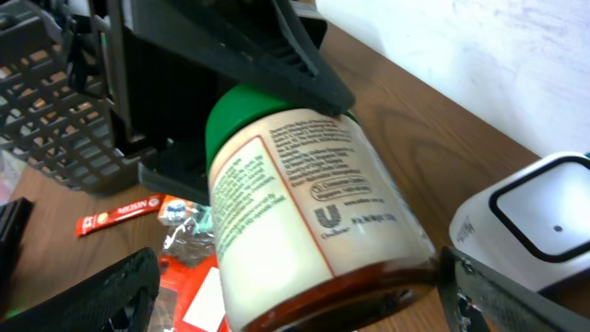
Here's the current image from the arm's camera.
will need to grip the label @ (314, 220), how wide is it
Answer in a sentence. Width-wise, the label @ (314, 220) comes in at 5.8 centimetres.
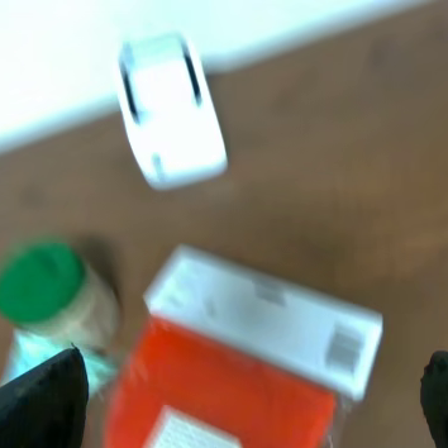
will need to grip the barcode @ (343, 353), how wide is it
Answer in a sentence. Width-wise, the barcode @ (343, 353) comes in at 2.6 centimetres.
